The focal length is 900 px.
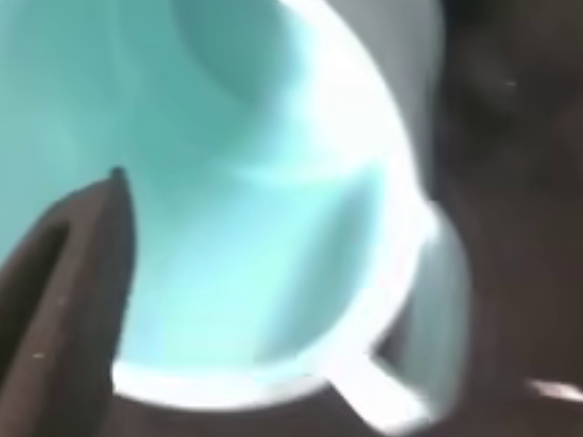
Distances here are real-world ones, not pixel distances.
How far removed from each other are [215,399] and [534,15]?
0.366 ft

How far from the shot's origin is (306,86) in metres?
0.199

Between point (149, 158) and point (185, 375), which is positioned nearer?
point (185, 375)

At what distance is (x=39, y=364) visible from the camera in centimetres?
9.5

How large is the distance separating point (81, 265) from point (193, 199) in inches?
3.00

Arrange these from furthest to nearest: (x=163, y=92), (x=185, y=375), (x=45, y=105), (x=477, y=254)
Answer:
(x=477, y=254) > (x=163, y=92) > (x=45, y=105) > (x=185, y=375)

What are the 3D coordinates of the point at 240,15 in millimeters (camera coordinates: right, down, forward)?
(-11, -44, 197)

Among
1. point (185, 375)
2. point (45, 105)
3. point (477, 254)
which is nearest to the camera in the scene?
point (185, 375)

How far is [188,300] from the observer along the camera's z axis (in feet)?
0.527

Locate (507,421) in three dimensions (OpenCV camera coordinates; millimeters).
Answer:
(63, 60, 256)

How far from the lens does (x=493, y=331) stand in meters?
0.241

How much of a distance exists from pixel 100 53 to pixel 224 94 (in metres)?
0.033

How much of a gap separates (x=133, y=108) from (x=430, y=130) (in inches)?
2.83

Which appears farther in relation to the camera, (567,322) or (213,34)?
(567,322)

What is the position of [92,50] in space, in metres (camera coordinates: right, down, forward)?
(-0.038, -0.032, 0.177)

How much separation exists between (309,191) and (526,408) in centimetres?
10.6

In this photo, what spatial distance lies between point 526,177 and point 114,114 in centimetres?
9.9

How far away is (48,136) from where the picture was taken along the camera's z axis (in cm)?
16.6

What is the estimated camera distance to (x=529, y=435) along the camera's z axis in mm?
257

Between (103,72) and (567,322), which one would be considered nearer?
(103,72)

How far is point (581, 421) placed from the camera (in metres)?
0.251

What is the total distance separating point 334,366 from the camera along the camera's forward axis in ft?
0.457

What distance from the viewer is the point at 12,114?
0.519ft
